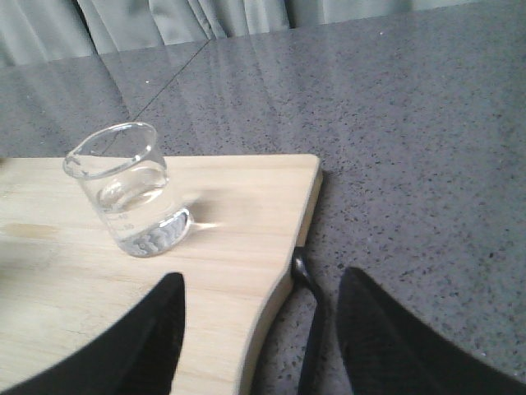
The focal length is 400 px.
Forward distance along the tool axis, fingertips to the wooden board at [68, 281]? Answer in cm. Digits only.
9.3
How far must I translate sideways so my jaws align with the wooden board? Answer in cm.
left by 10.7
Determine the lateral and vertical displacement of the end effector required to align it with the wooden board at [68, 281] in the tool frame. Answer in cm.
left by 10.7, down by 5.5
